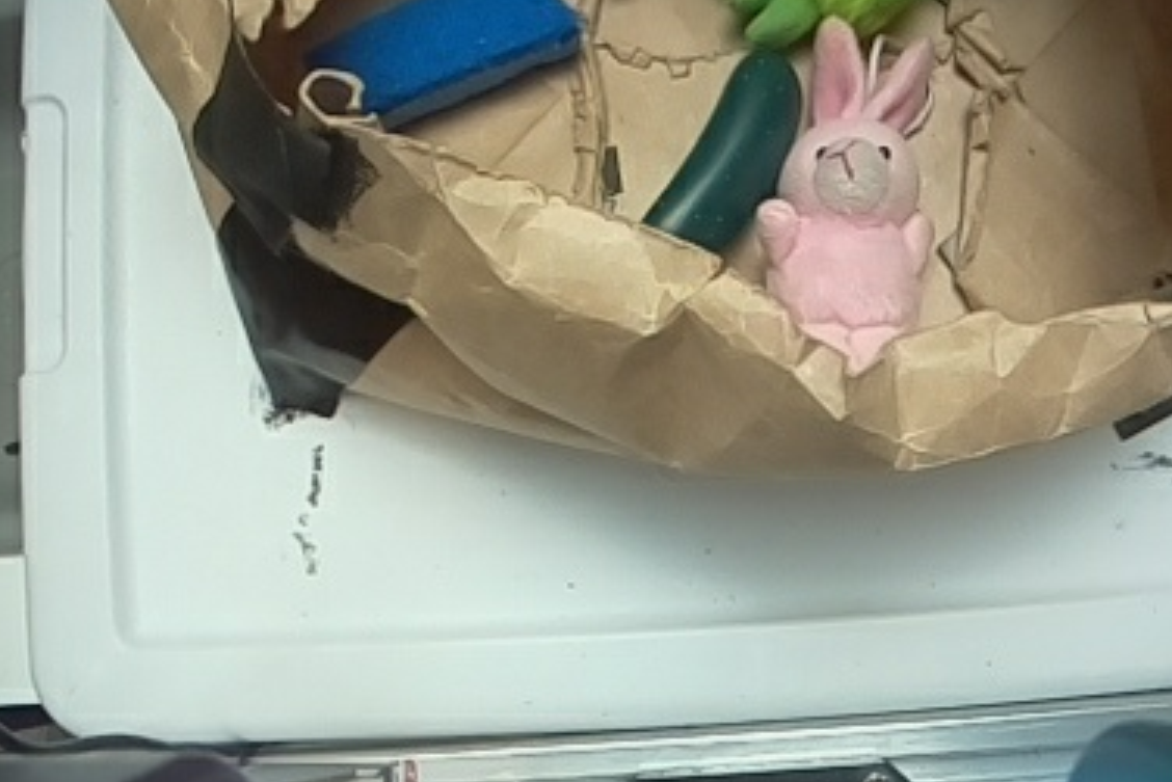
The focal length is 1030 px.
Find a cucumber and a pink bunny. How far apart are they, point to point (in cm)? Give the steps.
Cucumber: pixel (727, 151), depth ≈ 27.4 cm
Pink bunny: pixel (849, 204), depth ≈ 25.9 cm
Difference across the image ≈ 3.4 cm
Depth difference = 27.4 - 25.9 = 1.5 cm
Total distance = sqrt(difference across the image^2 + depth difference^2) = sqrt(3.4^2 + 1.5^2) = 3.7 cm
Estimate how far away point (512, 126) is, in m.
0.294
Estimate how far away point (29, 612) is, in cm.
28.8
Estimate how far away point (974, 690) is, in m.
0.277
